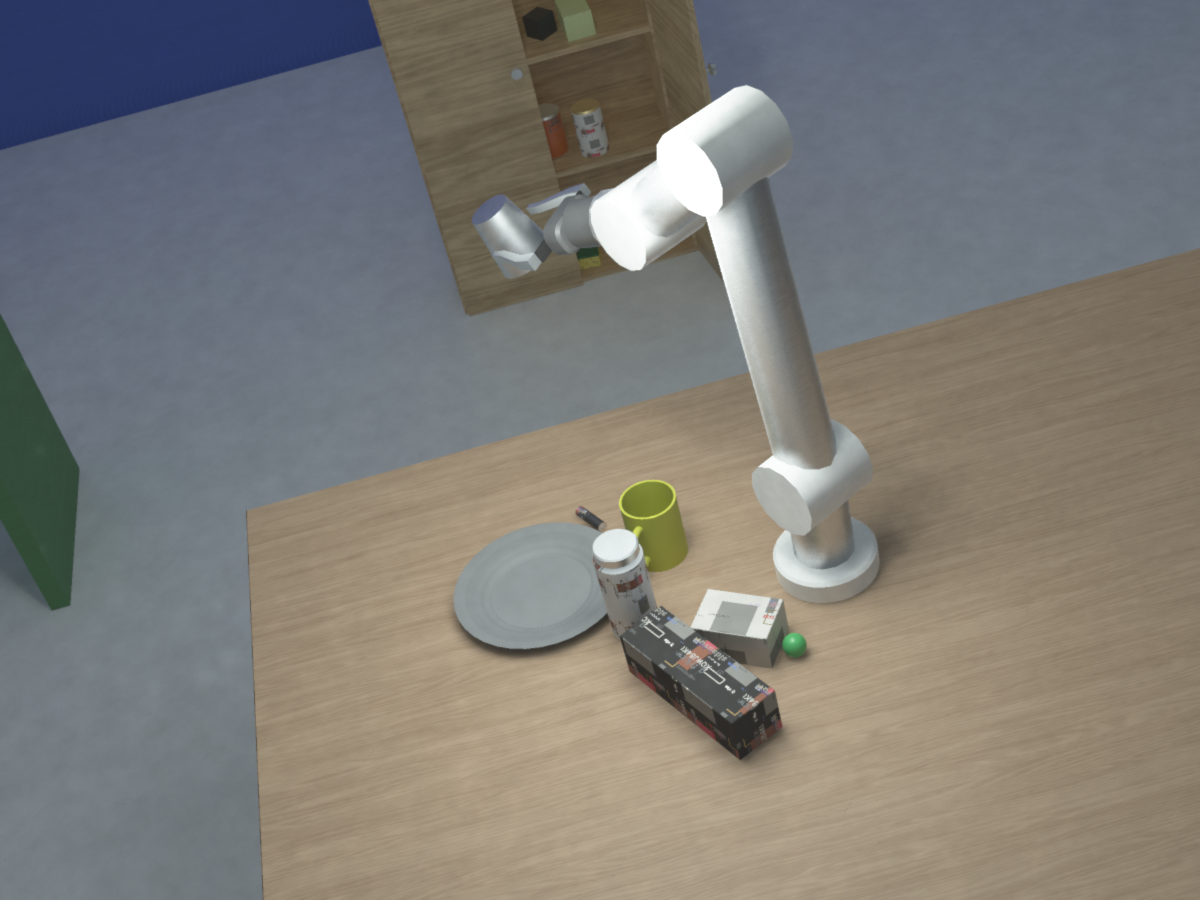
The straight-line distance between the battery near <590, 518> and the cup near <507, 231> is 0.39 metres.
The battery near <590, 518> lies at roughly 2.45 metres from the camera.
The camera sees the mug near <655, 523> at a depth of 2.31 metres.
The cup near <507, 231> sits 2.42 metres from the camera.
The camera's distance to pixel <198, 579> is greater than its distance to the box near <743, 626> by 1.65 metres.
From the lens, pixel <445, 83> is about 3.98 metres away.
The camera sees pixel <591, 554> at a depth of 2.40 metres.
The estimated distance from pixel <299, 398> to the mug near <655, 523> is 2.10 metres.
